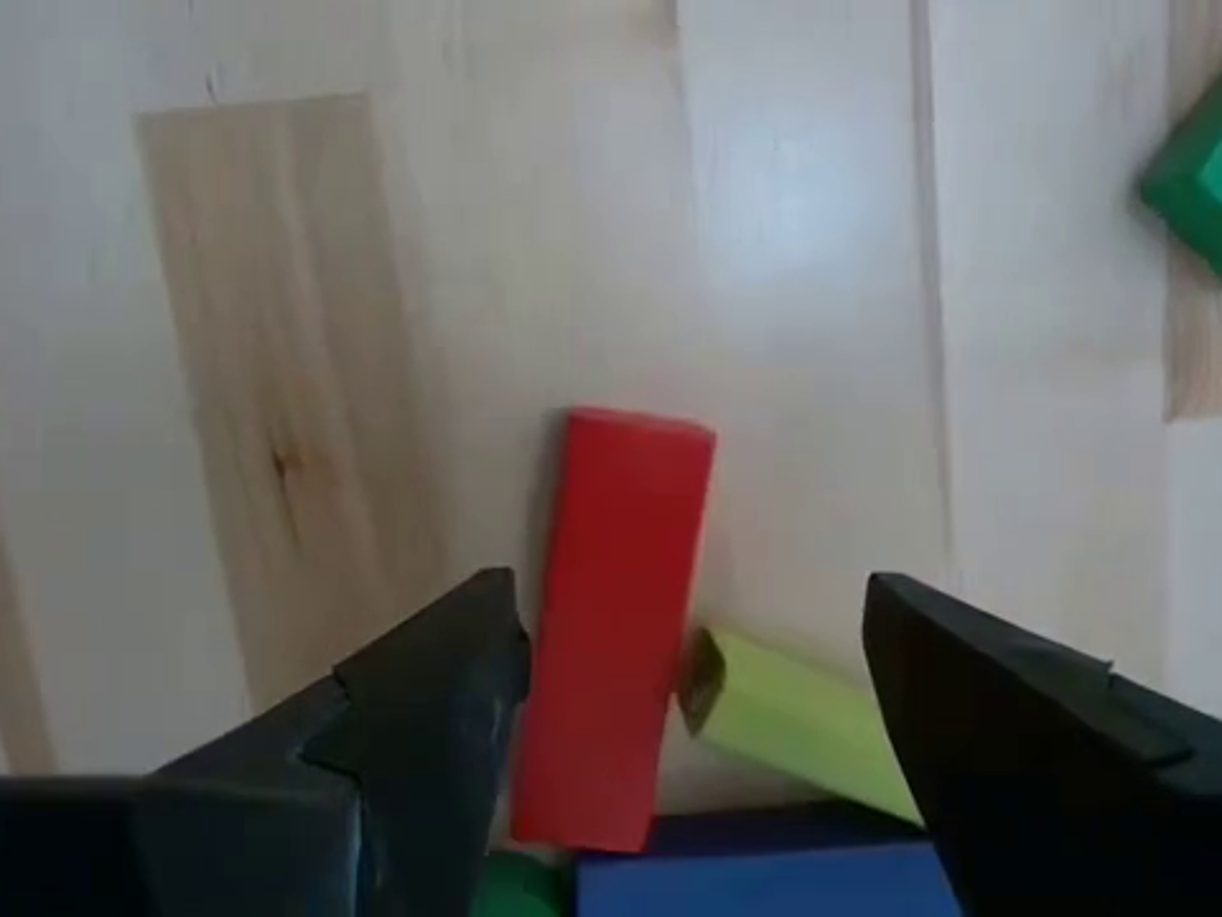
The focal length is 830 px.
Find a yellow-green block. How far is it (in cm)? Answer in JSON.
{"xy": [803, 727], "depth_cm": 13.3}
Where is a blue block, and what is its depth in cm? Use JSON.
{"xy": [765, 877], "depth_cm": 14.7}
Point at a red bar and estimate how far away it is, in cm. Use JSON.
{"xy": [612, 625], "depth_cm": 13.7}
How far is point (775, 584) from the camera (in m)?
0.154
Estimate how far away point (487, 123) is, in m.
0.136
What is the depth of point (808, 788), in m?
0.161
